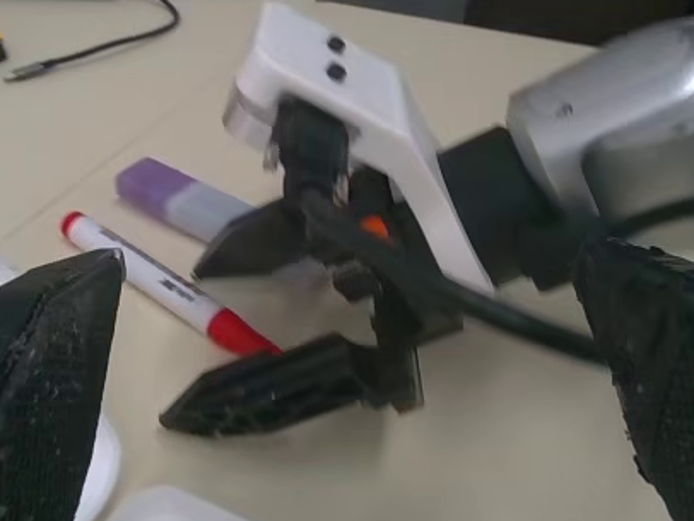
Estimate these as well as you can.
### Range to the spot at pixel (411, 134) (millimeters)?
167

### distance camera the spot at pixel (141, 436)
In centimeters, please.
23

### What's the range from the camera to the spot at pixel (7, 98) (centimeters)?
41

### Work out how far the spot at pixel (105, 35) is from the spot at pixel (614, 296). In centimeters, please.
48

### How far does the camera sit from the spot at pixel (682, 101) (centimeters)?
17

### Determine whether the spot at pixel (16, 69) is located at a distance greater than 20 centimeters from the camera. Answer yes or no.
yes

